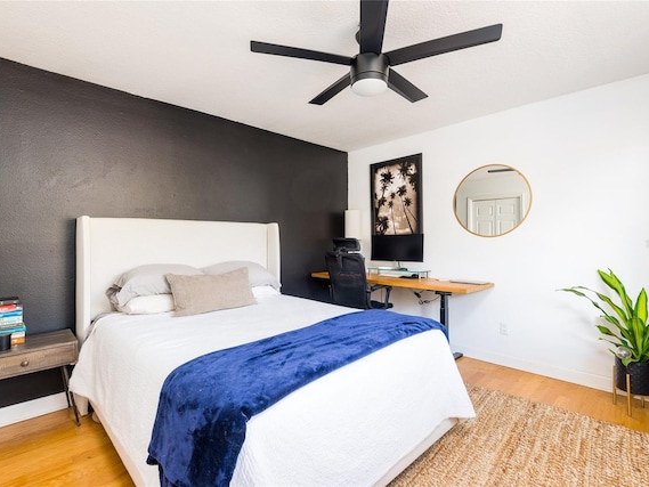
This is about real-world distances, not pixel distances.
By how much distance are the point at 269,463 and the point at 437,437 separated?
125cm

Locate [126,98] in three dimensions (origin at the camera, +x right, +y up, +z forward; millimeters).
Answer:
(-1654, 1208, 2764)

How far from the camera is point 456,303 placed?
141 inches

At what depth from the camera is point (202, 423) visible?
3.70 ft

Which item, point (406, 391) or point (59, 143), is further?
point (59, 143)

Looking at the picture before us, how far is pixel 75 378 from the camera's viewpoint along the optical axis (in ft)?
7.13

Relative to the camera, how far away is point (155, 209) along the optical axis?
2.93 meters

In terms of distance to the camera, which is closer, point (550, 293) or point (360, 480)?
point (360, 480)

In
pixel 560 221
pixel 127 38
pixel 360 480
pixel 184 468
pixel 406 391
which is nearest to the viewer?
pixel 184 468

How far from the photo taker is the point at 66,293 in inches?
97.8

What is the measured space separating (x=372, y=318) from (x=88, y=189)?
2369 mm

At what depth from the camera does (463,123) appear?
3.50 meters

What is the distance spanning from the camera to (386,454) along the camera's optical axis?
152cm

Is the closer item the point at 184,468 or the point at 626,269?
the point at 184,468

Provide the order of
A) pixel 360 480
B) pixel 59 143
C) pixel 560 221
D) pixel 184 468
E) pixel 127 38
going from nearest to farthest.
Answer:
1. pixel 184 468
2. pixel 360 480
3. pixel 127 38
4. pixel 59 143
5. pixel 560 221

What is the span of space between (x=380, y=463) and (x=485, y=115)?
3.21 metres

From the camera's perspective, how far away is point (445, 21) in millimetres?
1895

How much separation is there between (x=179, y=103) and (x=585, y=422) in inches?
156

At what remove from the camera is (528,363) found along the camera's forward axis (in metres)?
3.08

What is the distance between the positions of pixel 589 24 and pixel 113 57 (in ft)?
9.69

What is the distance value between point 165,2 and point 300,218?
262 centimetres

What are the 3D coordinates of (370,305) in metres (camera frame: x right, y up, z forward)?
(0.44, -0.60, 3.24)

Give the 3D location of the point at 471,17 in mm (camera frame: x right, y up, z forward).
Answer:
(819, 1258, 1863)
